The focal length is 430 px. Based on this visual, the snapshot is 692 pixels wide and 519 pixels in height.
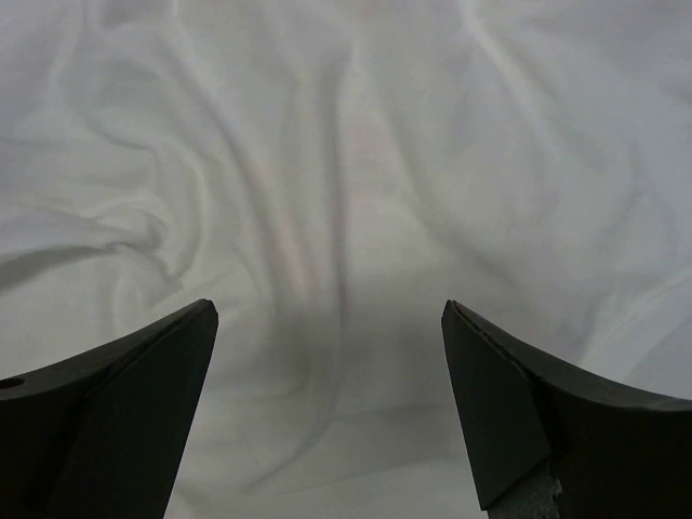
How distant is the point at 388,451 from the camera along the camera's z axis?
238mm

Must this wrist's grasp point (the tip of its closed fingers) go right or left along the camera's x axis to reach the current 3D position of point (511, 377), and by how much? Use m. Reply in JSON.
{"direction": "right", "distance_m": 0.042}

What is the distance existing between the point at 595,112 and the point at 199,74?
0.200 meters

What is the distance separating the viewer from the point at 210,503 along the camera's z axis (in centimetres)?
24.2

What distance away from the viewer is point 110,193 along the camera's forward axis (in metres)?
0.218

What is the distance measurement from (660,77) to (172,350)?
0.257 meters

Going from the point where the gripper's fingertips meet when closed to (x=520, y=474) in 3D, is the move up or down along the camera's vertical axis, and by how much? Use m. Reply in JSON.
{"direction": "down", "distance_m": 0.026}

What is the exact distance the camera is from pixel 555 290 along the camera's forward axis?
223 millimetres

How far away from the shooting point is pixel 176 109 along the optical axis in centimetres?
21.2

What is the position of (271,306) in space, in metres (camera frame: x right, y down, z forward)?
(-0.039, 0.021, 0.222)

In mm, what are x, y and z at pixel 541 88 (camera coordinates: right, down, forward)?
(97, -89, 209)

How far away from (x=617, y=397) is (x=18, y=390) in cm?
9.9

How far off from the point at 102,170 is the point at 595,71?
0.255 m

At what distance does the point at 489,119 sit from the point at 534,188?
0.042 m

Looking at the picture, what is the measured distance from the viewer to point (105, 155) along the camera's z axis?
215 millimetres

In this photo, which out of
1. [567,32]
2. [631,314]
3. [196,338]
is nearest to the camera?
[196,338]

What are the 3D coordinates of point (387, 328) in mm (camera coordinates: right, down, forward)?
(22, 33, 226)

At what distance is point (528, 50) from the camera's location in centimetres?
20.7

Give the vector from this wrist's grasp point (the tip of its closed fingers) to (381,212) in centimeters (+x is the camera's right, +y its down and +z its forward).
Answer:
(2.4, -4.4, 6.8)

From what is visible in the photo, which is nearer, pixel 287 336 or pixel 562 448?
pixel 562 448

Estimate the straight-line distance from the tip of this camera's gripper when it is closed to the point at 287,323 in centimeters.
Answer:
7.9

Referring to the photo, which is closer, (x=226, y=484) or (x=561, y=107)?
(x=561, y=107)

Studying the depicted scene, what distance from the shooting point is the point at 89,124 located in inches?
8.41

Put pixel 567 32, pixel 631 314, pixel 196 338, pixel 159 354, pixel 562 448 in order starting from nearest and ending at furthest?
pixel 562 448, pixel 159 354, pixel 196 338, pixel 567 32, pixel 631 314

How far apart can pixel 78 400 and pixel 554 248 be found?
0.711ft

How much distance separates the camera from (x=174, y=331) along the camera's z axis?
0.375 ft
